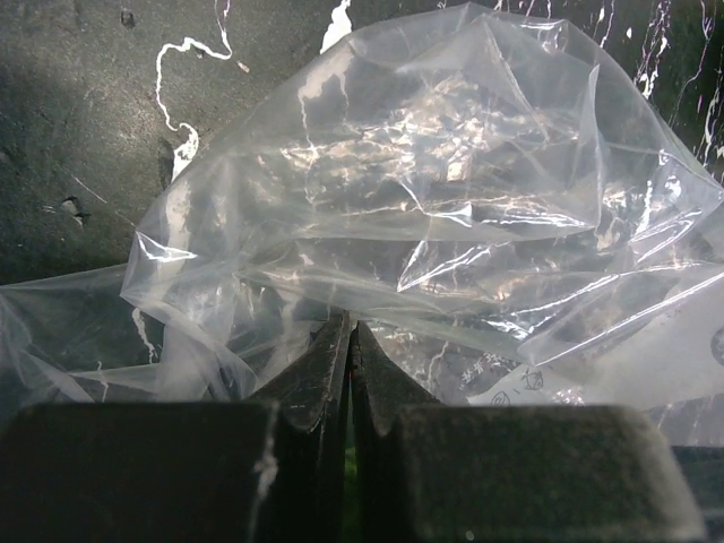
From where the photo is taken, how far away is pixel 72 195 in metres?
0.099

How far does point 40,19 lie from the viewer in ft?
0.293

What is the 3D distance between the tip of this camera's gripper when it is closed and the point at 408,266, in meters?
0.032

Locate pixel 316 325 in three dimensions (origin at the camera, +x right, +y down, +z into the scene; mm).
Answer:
(-12, 17, 144)

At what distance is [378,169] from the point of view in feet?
0.473

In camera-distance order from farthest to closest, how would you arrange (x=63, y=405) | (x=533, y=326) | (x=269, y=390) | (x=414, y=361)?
(x=533, y=326)
(x=414, y=361)
(x=269, y=390)
(x=63, y=405)

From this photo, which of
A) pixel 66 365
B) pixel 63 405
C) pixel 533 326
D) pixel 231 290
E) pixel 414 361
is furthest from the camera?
pixel 533 326

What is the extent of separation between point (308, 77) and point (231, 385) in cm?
9.3

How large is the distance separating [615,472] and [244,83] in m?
0.115

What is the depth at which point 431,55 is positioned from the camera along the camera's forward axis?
0.145 m

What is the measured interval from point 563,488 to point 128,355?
0.112 metres

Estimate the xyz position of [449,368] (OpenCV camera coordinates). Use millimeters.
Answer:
(40, 39, 184)

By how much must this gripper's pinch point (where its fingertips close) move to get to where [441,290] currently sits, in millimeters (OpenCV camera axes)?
(36, -13, 22)

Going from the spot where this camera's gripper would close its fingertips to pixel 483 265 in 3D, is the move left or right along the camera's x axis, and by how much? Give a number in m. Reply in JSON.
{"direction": "right", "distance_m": 0.055}

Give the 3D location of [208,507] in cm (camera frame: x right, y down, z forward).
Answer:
(-1.0, 1.5, 2.9)

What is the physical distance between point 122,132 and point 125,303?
0.136ft

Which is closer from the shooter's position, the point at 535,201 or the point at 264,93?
the point at 264,93

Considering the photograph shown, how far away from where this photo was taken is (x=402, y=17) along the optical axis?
13.6 cm

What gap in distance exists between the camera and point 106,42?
96 millimetres

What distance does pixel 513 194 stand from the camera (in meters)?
0.180

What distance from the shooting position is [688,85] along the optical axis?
25.5cm

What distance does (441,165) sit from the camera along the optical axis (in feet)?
0.517

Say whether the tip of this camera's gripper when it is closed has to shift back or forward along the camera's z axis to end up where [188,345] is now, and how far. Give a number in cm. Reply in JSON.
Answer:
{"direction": "back", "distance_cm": 2.6}

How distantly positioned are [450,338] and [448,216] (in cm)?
5.1

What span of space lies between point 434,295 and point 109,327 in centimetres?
11.0

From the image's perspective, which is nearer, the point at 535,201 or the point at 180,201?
the point at 180,201

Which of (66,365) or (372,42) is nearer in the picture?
(66,365)
